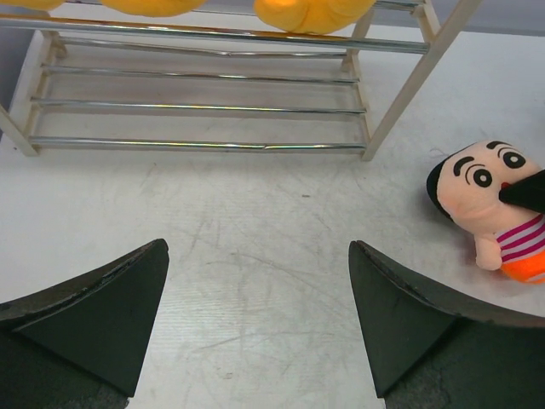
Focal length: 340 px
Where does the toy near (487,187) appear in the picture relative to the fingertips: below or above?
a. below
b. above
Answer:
b.
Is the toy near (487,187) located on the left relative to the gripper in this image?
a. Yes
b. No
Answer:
b.
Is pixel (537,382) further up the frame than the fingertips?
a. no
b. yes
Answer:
a.
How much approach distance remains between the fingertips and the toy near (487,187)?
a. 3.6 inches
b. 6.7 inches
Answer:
b.
